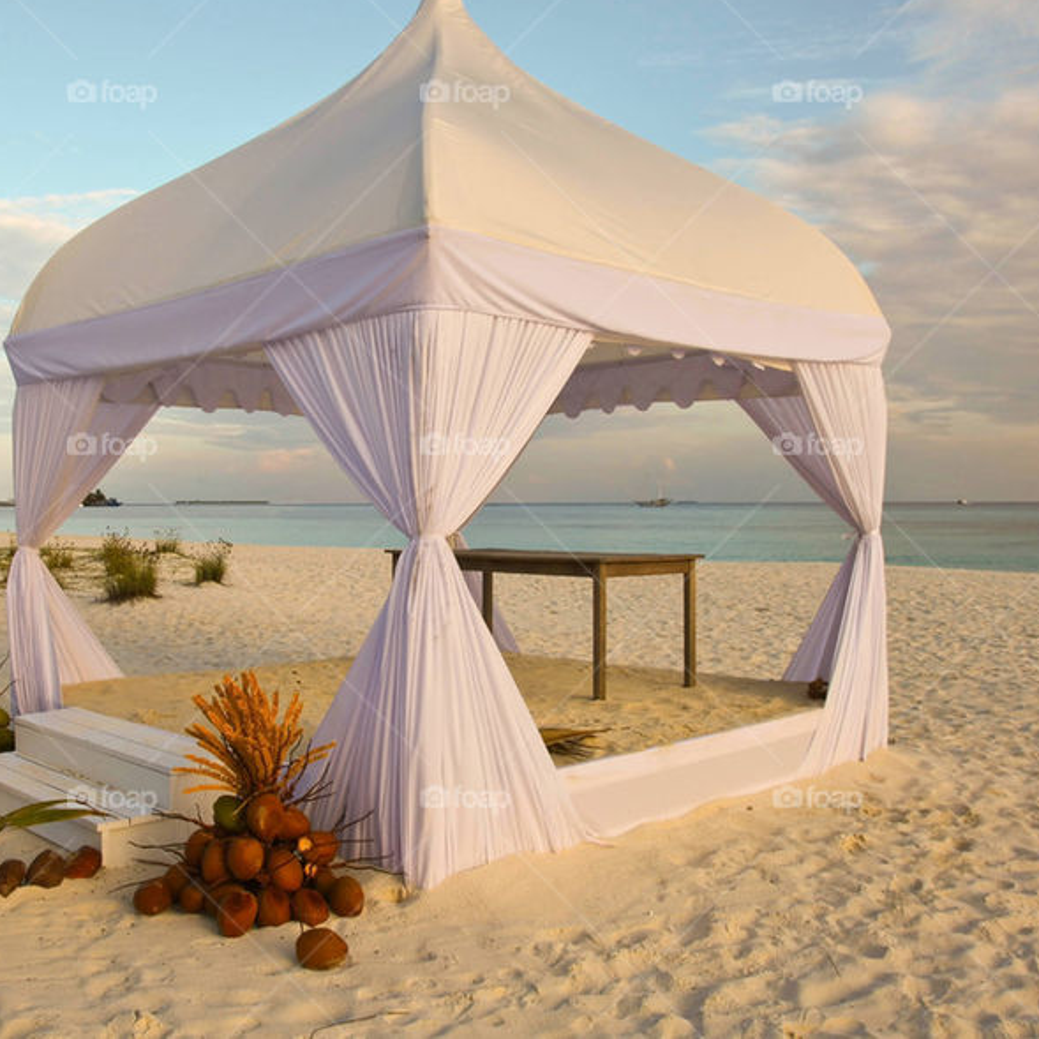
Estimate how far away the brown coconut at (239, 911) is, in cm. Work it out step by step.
Endpoints: (235, 886), (235, 938)
Physical size ≈ 14.5 cm
Size in the image = 938 - 886 = 52 px
Focal length ≈ 1010 px
Depth = focal length × physical size / size in the image = 1010 × 14.5 / 52 = 281.6 cm
